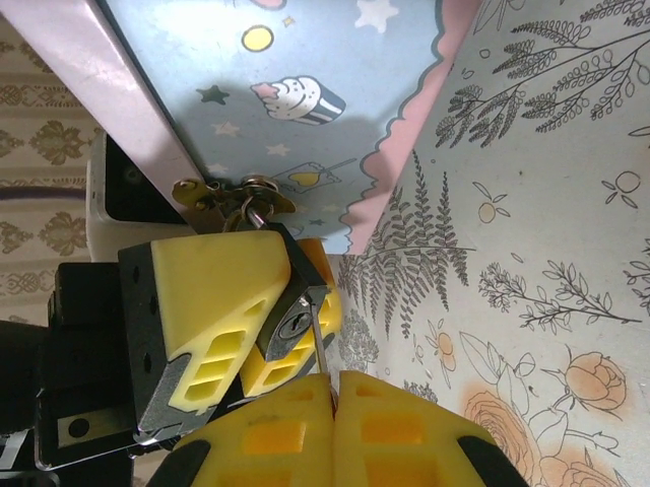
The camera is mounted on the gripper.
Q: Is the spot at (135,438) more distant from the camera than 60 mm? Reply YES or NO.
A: YES
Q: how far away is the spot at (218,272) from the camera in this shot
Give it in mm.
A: 105
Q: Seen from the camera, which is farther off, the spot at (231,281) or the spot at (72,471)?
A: spot at (72,471)
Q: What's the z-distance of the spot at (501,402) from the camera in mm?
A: 151
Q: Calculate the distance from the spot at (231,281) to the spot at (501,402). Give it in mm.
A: 115
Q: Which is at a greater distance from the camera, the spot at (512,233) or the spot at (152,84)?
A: spot at (512,233)
